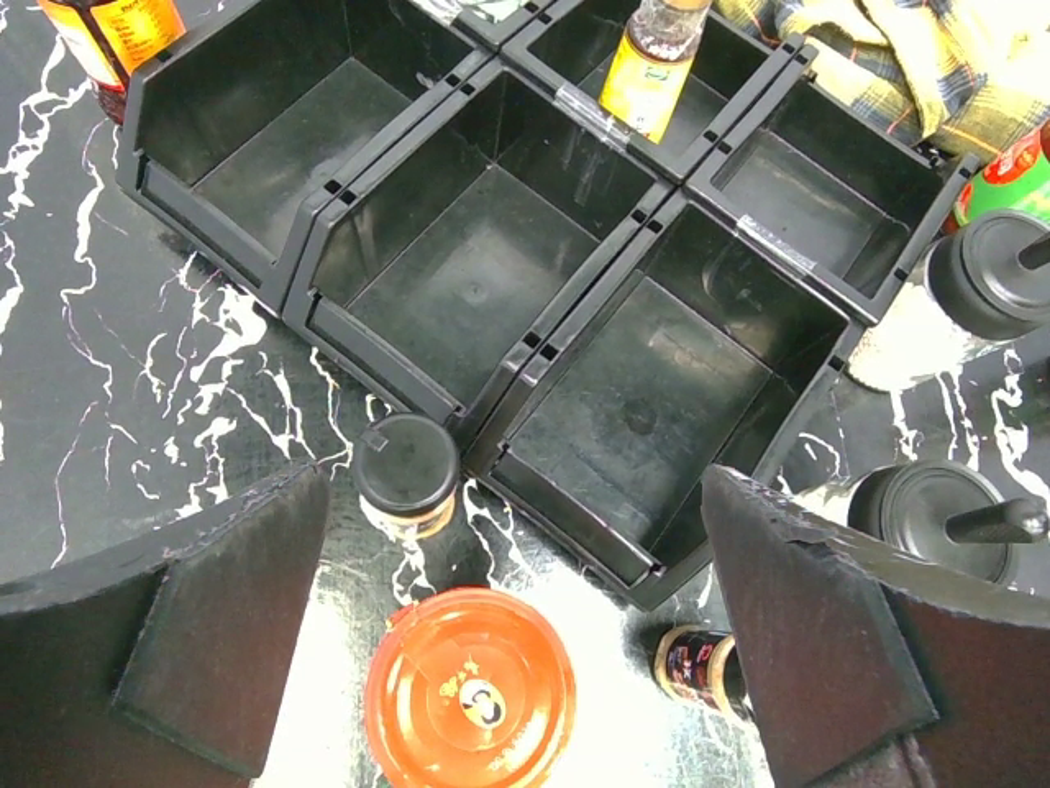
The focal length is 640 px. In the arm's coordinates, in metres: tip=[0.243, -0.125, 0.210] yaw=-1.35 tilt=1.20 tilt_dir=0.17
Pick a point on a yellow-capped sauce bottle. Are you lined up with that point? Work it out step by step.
Yellow-capped sauce bottle: pixel (110, 33)
Where the gripper would land if it went straight down: (473, 557)
Gap right in the image ≈ -0.192 m
Gap up in the image ≈ 0.241 m
Image right, in the arm's axes = (cos(yaw), sin(yaw)) = (cos(-1.35), sin(-1.35)) = (0.219, -0.976)
Image up, in the arm's axes = (-sin(yaw), cos(yaw)) = (0.976, 0.219)
Move = gap right · image right + gap up · image up = -0.192 · (0.219, -0.976) + 0.241 · (0.976, 0.219) = (0.193, 0.240) m
New position = tip + move = (0.243, -0.125) + (0.193, 0.240) = (0.436, 0.115) m
Distance to move = √(0.193² + 0.240²) = 0.308 m
Lined up (within 0.02 m)? 0.308 ≥ 0.02, so no
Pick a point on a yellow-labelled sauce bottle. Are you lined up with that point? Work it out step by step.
Yellow-labelled sauce bottle: pixel (650, 66)
Where the gripper would land if it went straight down: (473, 557)
Gap right in the image ≈ 0.074 m
Gap up in the image ≈ 0.229 m
Image right, in the arm's axes = (cos(yaw), sin(yaw)) = (cos(-1.35), sin(-1.35)) = (0.219, -0.976)
Image up, in the arm's axes = (-sin(yaw), cos(yaw)) = (0.976, 0.219)
Move = gap right · image right + gap up · image up = 0.074 · (0.219, -0.976) + 0.229 · (0.976, 0.219) = (0.240, -0.022) m
New position = tip + move = (0.243, -0.125) + (0.240, -0.022) = (0.483, -0.147) m
Distance to move = √(0.240² + (-0.022)²) = 0.241 m
Lined up (within 0.02 m)? 0.241 ≥ 0.02, so no
